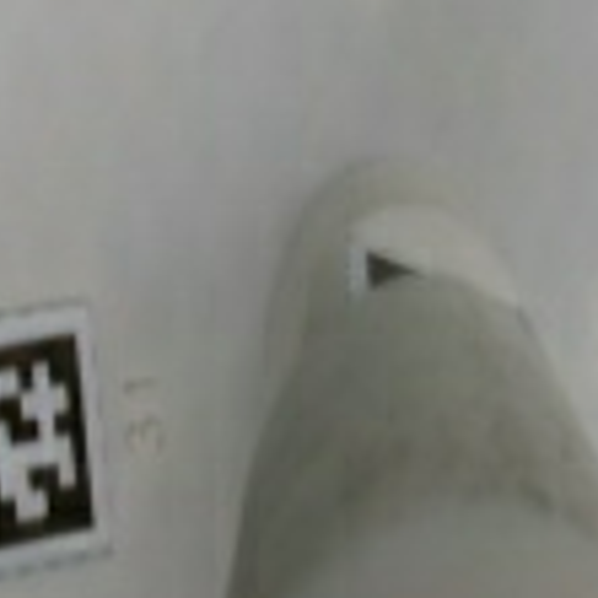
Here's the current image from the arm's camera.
Range to the surface at <191, 148>? Answer in mm. Use a full sentence.
=> The distance between the lens and the surface at <191, 148> is 149 mm.
What's the depth of the surface at <428, 131> in this frame? Answer in mm. Use a full sentence.
=> The camera is separated from the surface at <428, 131> by 149 mm.
Give me the depth of the surface at <164, 595>. Answer in mm. Use a full sentence.
=> In this image, the depth of the surface at <164, 595> is roughly 159 mm.
Tell me the distance between the camera and the surface at <164, 94>. Answer in mm. Use a full sentence.
=> From where the picture was taken, the surface at <164, 94> is about 148 mm away.
Q: distance between the surface at <428, 131> and the surface at <212, 2>? Answer in mm. Use a full sentence.
=> A straight line from the surface at <428, 131> to the surface at <212, 2> would be 39 mm long.
I'd like the distance from the camera to the surface at <250, 88>. Answer in mm. Use a full sentence.
=> The distance from the camera to the surface at <250, 88> is 148 mm.
depth of the surface at <51, 374>
Answer in mm. Use a full sentence.
=> Measured from the camera, the surface at <51, 374> is 153 mm away.
Depth of the surface at <212, 2> from the viewer? Answer in mm. Use a full sentence.
=> Looking through the camera, the surface at <212, 2> is about 146 mm away.
